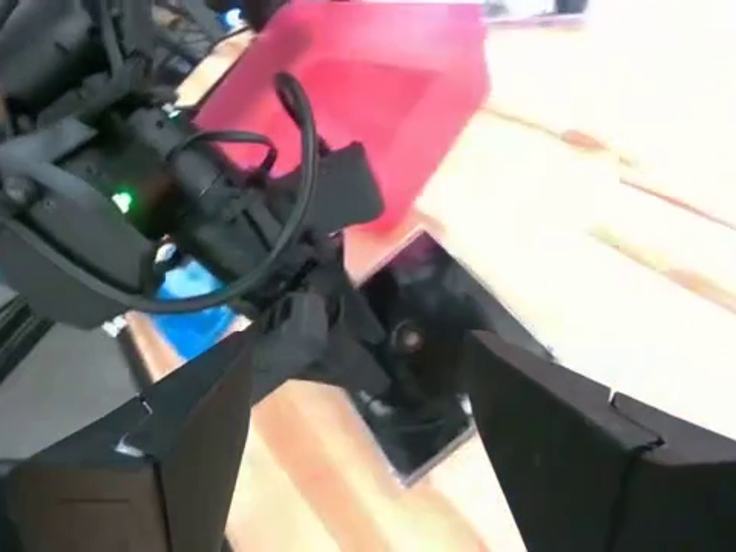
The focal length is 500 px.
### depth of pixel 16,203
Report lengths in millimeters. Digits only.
162

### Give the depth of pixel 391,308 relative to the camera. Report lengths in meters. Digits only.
0.374

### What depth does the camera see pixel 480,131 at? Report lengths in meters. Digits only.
0.413

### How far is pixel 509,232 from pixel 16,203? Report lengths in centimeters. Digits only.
29.7

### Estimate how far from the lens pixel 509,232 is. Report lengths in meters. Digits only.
0.360

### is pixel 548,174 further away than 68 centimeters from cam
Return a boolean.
False

